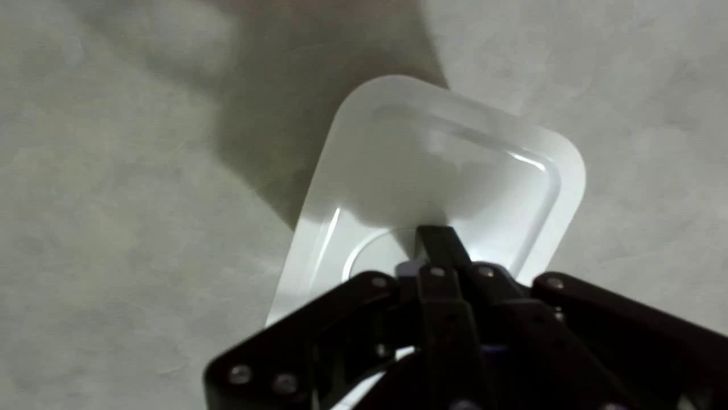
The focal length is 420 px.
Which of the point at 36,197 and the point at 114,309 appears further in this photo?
the point at 114,309

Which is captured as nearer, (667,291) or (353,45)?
(353,45)

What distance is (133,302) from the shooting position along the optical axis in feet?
1.189

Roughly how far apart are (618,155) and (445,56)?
0.533 ft

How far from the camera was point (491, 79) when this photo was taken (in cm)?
31.1

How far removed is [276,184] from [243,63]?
0.303ft

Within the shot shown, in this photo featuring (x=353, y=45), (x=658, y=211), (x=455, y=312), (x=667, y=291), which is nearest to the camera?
(x=455, y=312)

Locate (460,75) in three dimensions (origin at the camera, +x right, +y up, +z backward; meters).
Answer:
(0.070, 0.098, -0.309)

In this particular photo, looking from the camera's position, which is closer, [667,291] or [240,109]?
[240,109]

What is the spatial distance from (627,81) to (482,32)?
0.119m

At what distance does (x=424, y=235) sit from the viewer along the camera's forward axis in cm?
15.6

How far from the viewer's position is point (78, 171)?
32.4 centimetres

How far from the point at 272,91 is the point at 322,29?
5.7 cm

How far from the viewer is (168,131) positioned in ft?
1.037

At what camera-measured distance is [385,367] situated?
12.0 cm

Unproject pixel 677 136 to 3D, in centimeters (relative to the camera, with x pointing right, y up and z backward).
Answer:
(24.7, 5.6, -33.1)

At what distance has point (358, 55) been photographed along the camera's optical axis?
30.2cm

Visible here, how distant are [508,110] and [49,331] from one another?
1.422ft

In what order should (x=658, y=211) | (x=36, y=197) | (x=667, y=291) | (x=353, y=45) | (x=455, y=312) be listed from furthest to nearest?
(x=667, y=291), (x=658, y=211), (x=36, y=197), (x=353, y=45), (x=455, y=312)

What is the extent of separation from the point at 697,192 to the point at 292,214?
1.103 feet

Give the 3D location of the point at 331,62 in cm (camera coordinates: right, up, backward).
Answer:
(-2.5, 10.5, -30.3)

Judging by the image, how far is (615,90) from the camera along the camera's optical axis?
1.040ft

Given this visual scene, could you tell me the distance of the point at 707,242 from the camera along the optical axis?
0.364 metres
